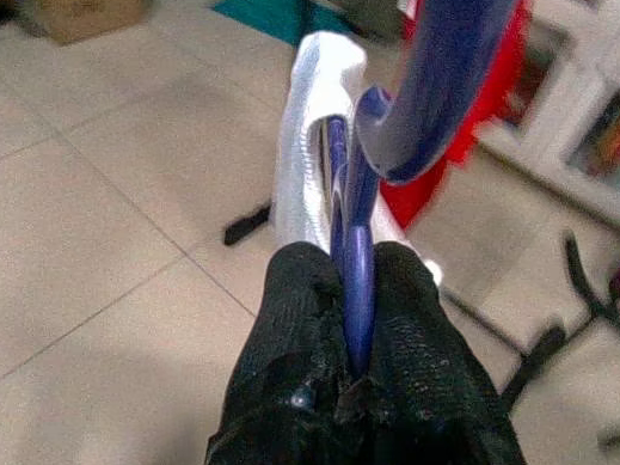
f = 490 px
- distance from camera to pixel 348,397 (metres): 0.06
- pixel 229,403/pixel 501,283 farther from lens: pixel 501,283
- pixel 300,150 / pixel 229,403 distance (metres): 0.08
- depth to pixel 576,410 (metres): 0.90
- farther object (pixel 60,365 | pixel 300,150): pixel 60,365
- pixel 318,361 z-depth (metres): 0.06
